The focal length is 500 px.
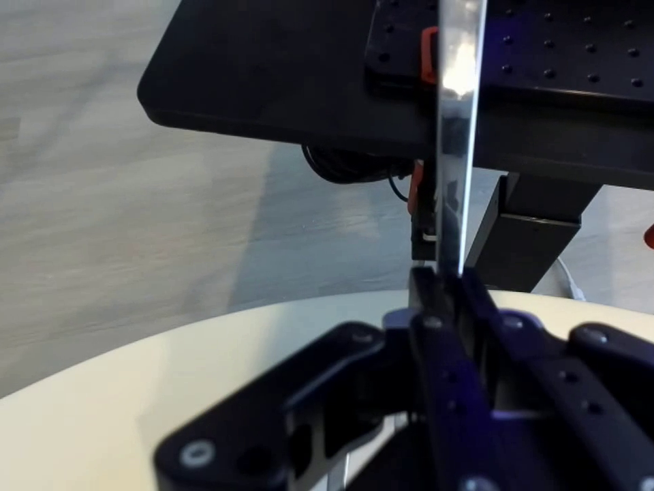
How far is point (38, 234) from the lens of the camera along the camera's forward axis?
1.260 m

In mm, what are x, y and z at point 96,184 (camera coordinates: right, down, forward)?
(-594, -158, 1324)

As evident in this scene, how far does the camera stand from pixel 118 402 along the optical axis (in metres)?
0.309

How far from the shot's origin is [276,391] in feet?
0.330

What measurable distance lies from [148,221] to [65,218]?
21.1cm

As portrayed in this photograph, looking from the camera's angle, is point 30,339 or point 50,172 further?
point 50,172

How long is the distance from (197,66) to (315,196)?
3.087ft

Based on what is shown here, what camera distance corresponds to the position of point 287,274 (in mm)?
1170

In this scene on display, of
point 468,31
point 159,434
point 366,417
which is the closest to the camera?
point 366,417

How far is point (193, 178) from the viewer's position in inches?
51.84

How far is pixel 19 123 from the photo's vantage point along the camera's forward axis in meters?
1.436

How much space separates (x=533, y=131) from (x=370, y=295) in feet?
0.464

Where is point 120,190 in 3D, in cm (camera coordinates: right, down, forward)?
(-52.7, -14.1, 131.0)

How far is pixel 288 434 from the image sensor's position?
3.70 inches

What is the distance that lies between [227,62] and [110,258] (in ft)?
3.308

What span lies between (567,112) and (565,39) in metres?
0.048

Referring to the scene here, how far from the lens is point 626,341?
0.377ft

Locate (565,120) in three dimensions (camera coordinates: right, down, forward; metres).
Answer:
(0.133, -0.070, 0.273)

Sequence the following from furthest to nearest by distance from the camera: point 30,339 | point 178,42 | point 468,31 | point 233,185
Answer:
point 233,185 > point 30,339 > point 178,42 > point 468,31

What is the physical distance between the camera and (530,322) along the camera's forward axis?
0.126m

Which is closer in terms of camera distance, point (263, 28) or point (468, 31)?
point (468, 31)

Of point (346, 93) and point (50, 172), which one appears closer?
point (346, 93)
